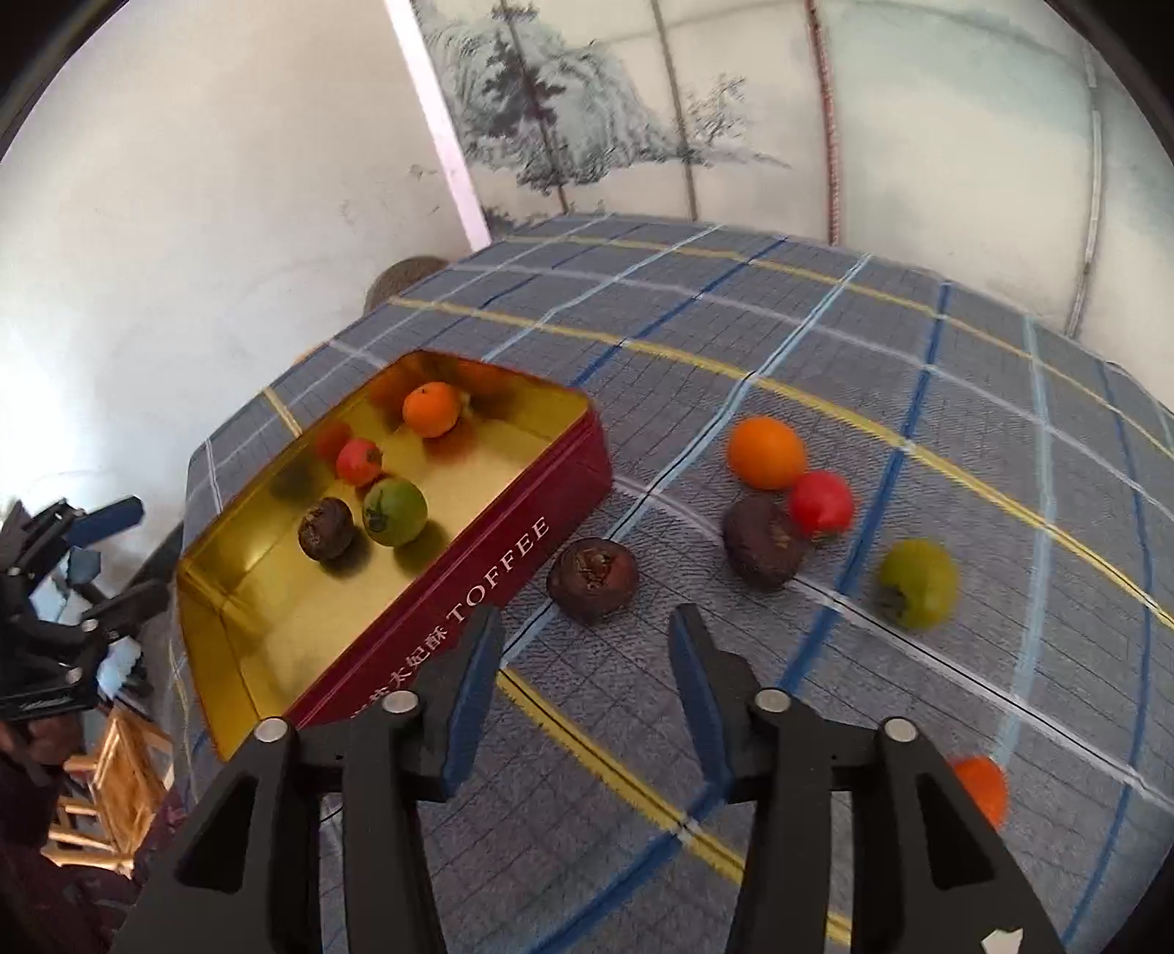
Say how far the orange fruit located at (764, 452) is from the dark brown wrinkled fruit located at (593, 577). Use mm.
96 millimeters
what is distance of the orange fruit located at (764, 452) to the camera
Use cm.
19.4 centimeters
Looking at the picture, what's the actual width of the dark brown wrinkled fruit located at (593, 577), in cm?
3.4 centimeters
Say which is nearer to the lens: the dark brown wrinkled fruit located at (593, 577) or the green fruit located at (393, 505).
The dark brown wrinkled fruit
